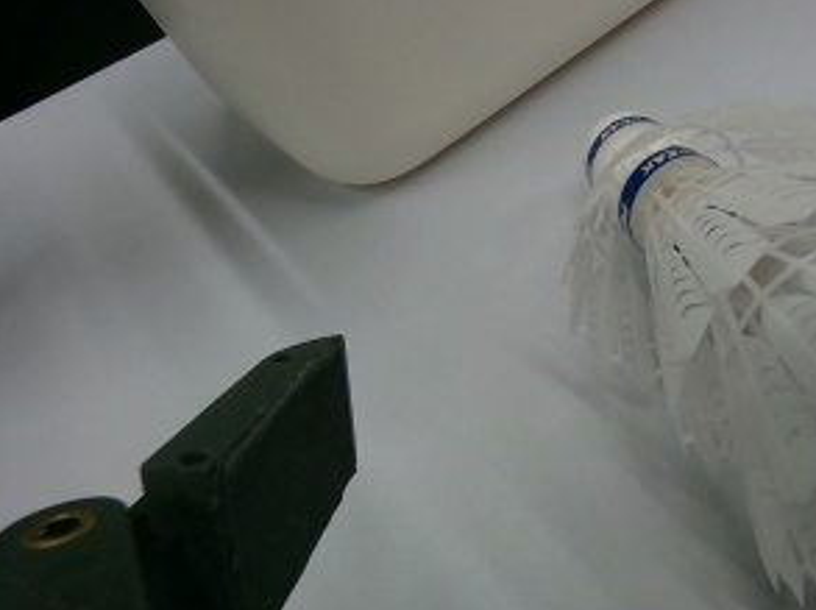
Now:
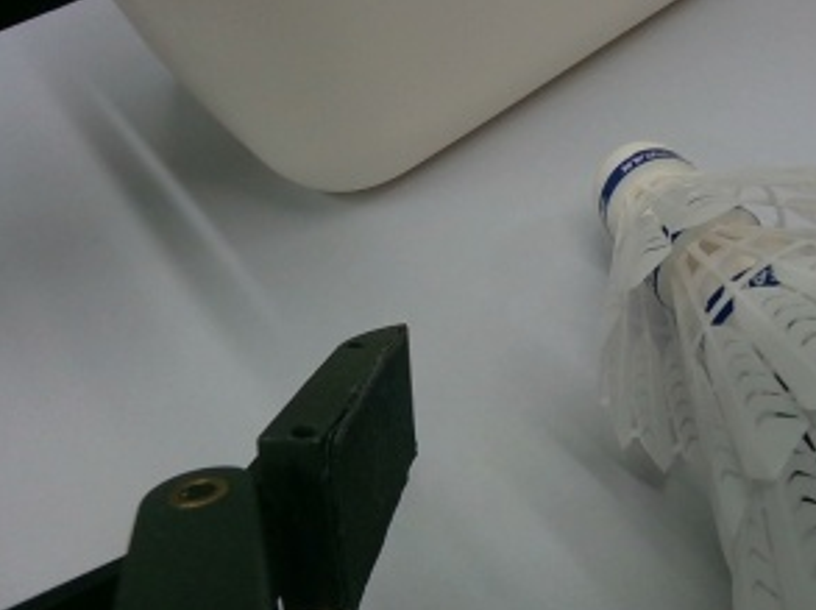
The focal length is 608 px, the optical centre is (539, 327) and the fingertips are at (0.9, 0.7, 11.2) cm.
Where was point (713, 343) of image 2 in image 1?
[662, 266]
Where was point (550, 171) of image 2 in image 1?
[550, 151]
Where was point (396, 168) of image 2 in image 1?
[416, 159]
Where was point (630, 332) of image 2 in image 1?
[613, 278]
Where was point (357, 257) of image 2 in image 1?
[382, 241]
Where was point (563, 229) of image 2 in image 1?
[561, 199]
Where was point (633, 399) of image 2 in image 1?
[615, 331]
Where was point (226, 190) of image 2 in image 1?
[272, 194]
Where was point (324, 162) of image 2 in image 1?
[347, 158]
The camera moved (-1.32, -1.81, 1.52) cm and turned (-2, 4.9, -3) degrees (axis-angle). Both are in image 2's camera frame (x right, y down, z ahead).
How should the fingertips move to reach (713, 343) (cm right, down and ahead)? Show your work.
Match in image 1: (662, 266)
Lens distortion: small
With the camera's turn undone = (662, 266) rotated by (2, -4.9, 3) degrees = (613, 251)
Shift in x = 613 − 713 = -100 px
Pixels from centre = 613 − 539 = 74 px
Depth = (focal length × move right − pixels from centre × move ahead) ÷ shift = (608 × (-1.32) − 74 × 1.52) ÷ (-100) = (-802.56 − 112.48) ÷ (-100) = -915.04 ÷ (-100) = 9.2 cm
Right of the camera = (x − centre x) × depth ÷ focal length = (713 − 539) × 9.2 ÷ 608 = 2.6 cm
Down from the camera = (y − centre y) × depth ÷ focal length = (343 − 327) × 9.2 ÷ 608 = 0.2 cm
From the fingertips = (right, down, depth) − fingertips = (2.6, 0.2, 9.2) − (0.9, 0.7, 11.2) = (1.7, -0.5, -2.0) cm
If I closed now, would that point be between the fingertips? maybe
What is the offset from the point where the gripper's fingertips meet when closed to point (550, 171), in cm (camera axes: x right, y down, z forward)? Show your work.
Match in image 1: (550, 151)
Lens distortion: small
With the camera's turn undone = (550, 151) rotated by (2, -4.9, 3) degrees = (508, 127)
Shift in y = 127 − 171 = -44 px
Pixels from centre = 127 − 327 = -200 px
Depth = (focal length × move down − pixels from centre × move ahead) ÷ shift = (608 × (-1.81) − (-200) × 1.52) ÷ (-44) = (-1100.48 − (-304)) ÷ (-44) = -796.48 ÷ (-44) = 18.1 cm
Right of the camera = (x − centre x) × depth ÷ focal length = (550 − 539) × 18.1 ÷ 608 = 0.3 cm
Down from the camera = (y − centre y) × depth ÷ focal length = (171 − 327) × 18.1 ÷ 608 = -4.6 cm
From the fingertips = (right, down, depth) − fingertips = (0.3, -4.6, 18.1) − (0.9, 0.7, 11.2) = (-0.6, -5.3, 6.9) cm
If I closed now, would that point be between the fingertips? no
